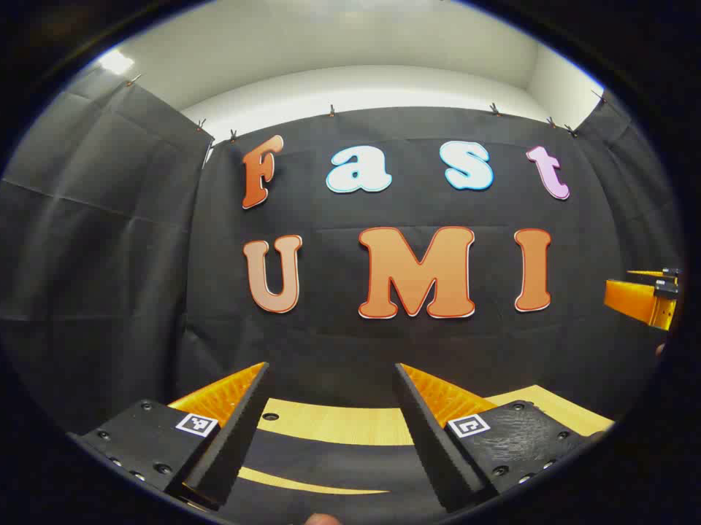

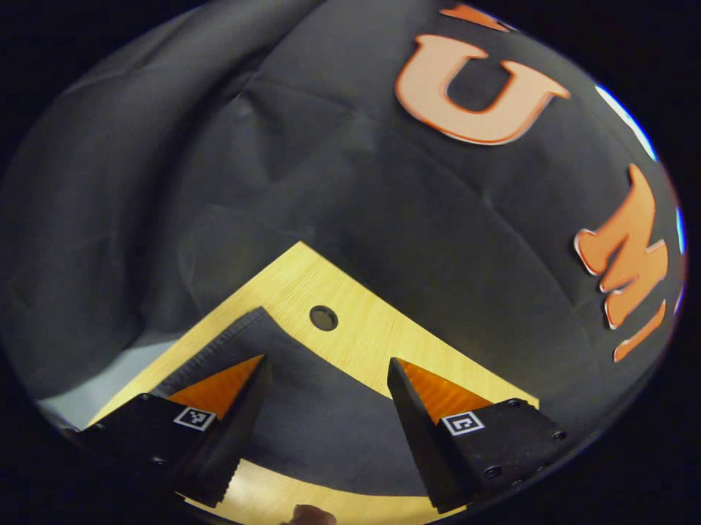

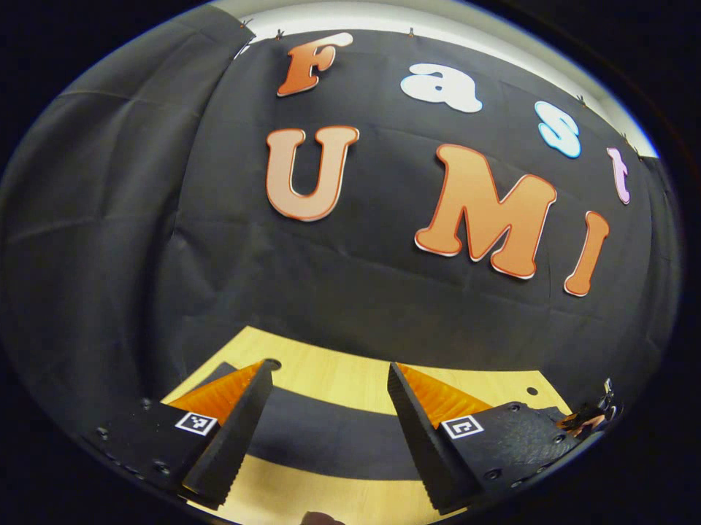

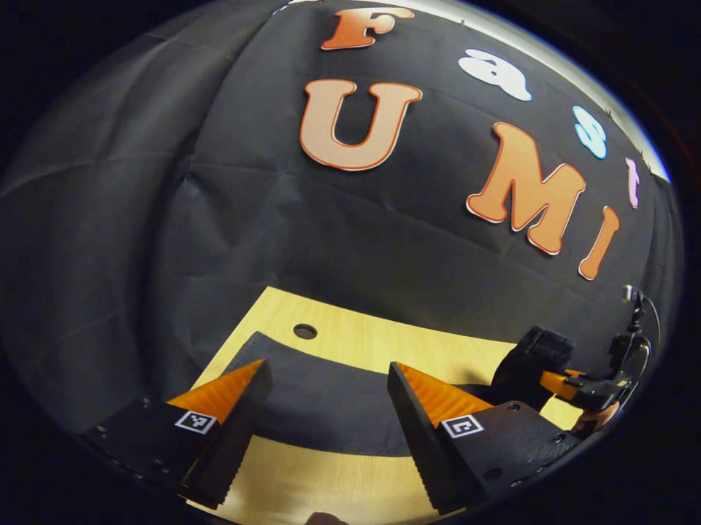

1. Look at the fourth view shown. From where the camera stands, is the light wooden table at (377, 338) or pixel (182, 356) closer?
light wooden table at (377, 338)
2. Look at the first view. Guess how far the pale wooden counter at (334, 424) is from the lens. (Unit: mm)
597
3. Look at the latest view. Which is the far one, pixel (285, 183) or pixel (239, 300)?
pixel (239, 300)
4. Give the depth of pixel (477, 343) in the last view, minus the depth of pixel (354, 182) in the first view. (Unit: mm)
-128
